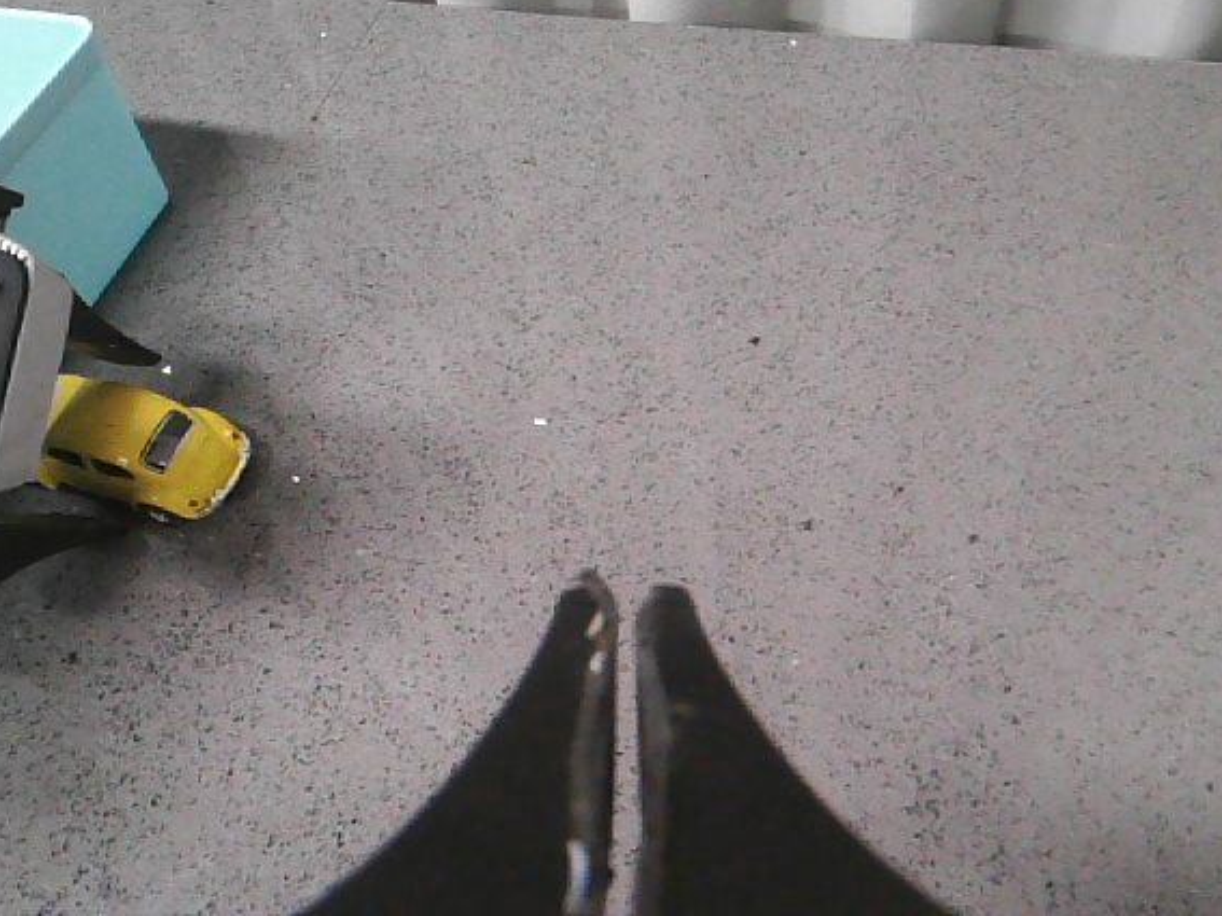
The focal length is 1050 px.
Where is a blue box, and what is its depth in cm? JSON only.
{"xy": [44, 141], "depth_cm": 45.4}
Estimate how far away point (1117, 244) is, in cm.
46.9
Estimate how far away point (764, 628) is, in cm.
38.2
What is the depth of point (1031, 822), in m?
0.335
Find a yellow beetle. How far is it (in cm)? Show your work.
Position in the image: (126, 442)
Edge pixels: (128, 504), (160, 394)
Size in pixels = sqrt((160 - 128)**2 + (504 - 394)**2) = 115 px
Physical size ~ 4.5 cm
Depth = focal length * physical size / size in pixels = 1050 * 4.5 / 115 = 41.1 cm
